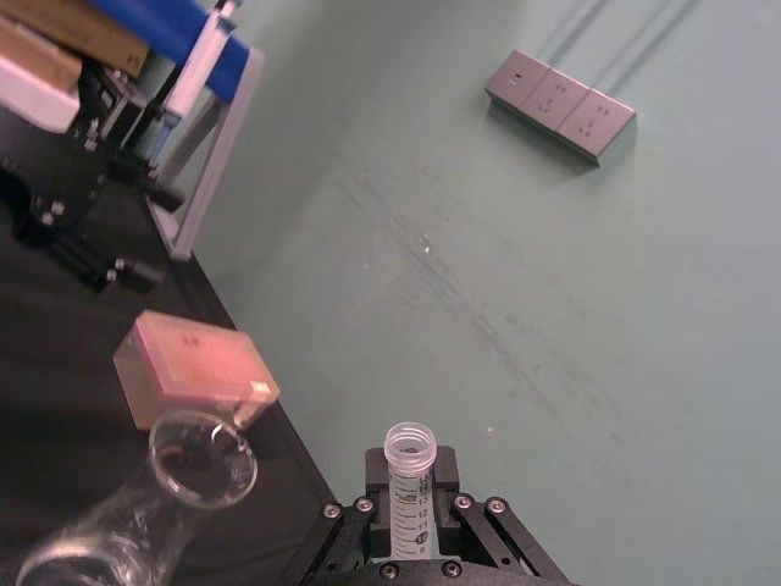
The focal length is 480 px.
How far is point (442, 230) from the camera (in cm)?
86.7
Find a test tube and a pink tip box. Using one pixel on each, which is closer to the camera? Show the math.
Test tube: pixel (410, 444), depth ≈ 15.2 cm
Pink tip box: pixel (175, 363), depth ≈ 37.5 cm
Comparison: 15.2 < 37.5
Answer: test tube
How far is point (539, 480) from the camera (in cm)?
70.0
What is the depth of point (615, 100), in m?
0.73
